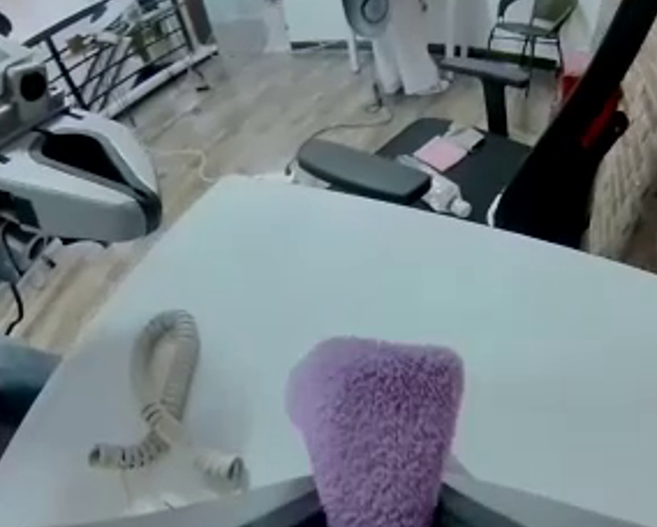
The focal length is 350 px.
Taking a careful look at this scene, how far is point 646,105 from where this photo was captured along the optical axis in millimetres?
669

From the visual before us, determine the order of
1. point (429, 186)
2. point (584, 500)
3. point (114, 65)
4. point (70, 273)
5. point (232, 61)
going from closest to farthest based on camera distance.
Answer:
point (584, 500) < point (429, 186) < point (70, 273) < point (114, 65) < point (232, 61)

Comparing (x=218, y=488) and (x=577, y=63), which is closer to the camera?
(x=218, y=488)

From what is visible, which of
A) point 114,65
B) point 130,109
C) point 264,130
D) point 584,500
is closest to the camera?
point 584,500

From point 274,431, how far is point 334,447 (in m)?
0.142

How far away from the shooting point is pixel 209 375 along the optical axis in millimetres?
234

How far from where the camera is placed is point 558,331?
19.8 centimetres

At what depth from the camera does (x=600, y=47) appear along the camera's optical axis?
25.3cm

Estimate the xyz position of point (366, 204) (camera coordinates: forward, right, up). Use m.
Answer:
(0.316, 0.034, 0.054)

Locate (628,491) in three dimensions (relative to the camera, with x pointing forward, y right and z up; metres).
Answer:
(0.125, 0.162, -0.125)

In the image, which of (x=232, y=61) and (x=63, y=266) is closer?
(x=63, y=266)

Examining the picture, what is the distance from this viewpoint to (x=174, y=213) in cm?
182.1

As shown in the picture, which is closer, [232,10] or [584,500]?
[584,500]

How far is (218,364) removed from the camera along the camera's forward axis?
0.239m

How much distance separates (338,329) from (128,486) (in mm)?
176

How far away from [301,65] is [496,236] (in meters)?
3.170

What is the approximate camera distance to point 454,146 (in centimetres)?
87.6

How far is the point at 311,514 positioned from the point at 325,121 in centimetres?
227.3

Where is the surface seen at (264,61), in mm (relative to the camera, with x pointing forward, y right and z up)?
(3193, -648, 1942)

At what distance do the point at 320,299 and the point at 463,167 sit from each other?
71.0 cm

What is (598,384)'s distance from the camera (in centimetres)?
16.8

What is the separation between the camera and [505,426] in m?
0.170

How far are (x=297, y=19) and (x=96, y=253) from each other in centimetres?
267.6
